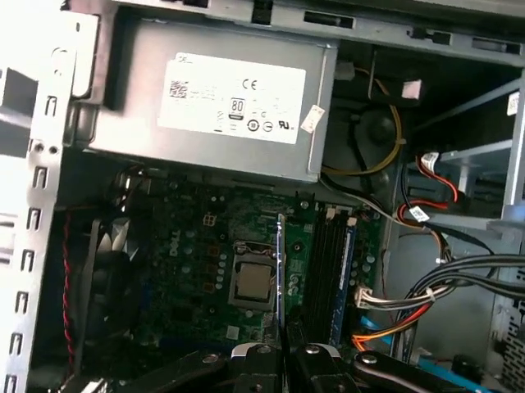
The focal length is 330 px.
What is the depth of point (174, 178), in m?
0.330
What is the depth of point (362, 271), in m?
0.320
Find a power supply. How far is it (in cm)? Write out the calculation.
Position in the image: (221, 98)
Edge pixels: (114, 80), (324, 112)
Size in the image = √((324 − 114)² + (112 − 80)²) = 212 px
True size ≈ 11.9 cm
Depth = focal length × true size ÷ size in the image = 330 × 11.9 ÷ 212 = 18.5 cm
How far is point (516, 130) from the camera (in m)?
0.181
